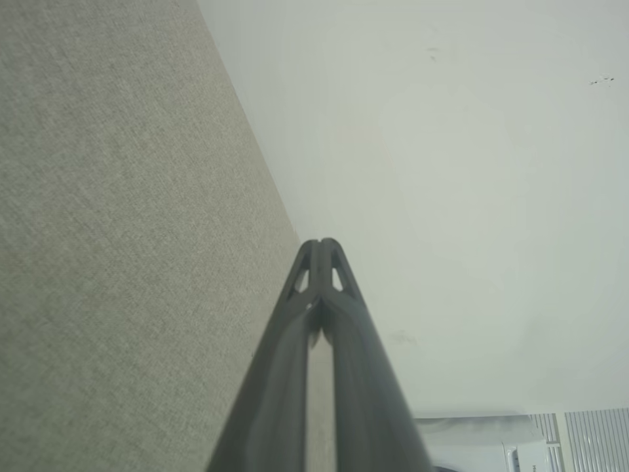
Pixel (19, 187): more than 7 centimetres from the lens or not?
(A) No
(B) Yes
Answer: B
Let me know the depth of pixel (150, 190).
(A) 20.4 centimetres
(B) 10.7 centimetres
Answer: A
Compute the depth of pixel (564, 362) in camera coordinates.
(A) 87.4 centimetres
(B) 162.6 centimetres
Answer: A
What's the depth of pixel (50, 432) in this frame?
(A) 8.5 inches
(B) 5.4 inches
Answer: B
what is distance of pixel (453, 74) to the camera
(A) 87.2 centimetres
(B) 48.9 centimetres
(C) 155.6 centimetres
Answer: B
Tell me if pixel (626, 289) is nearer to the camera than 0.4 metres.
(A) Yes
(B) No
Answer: B
